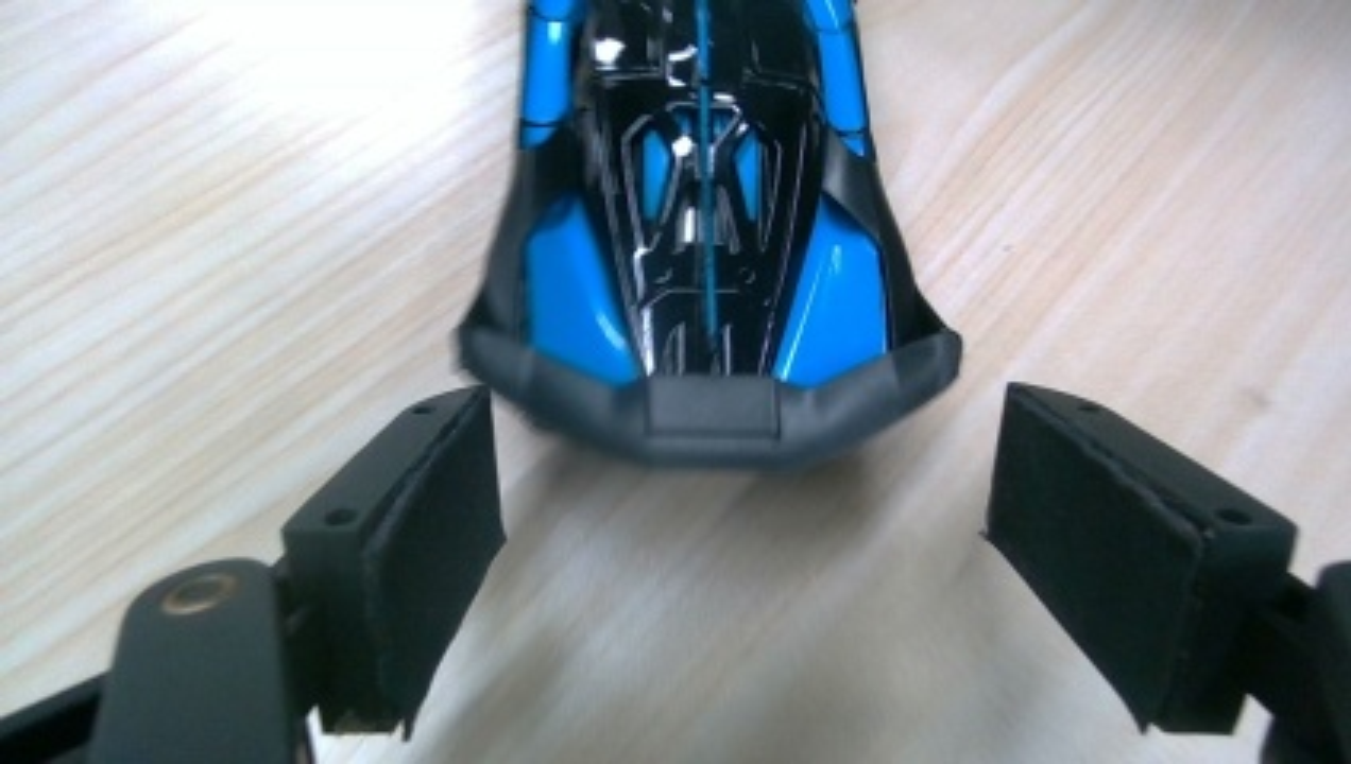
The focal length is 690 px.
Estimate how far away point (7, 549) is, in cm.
11.1
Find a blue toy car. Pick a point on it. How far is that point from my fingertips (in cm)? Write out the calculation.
Where the fingertips would meet: at (735, 428), depth ≈ 11.4 cm
Blue toy car: at (702, 326), depth ≈ 10.1 cm
Ahead = object depth − fingertip depth = 10.1 − 11.4 = -1.3 cm
Right of the fingertips ≈ -0.6 cm
Down from the fingertips ≈ -1.6 cm
Straight-line distance = √(ahead² + right² + down²) = √((-1.3)² + (-0.6)² + (-1.6)²) = 2.1 cm
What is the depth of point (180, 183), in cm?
13.9
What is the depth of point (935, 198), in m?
0.146
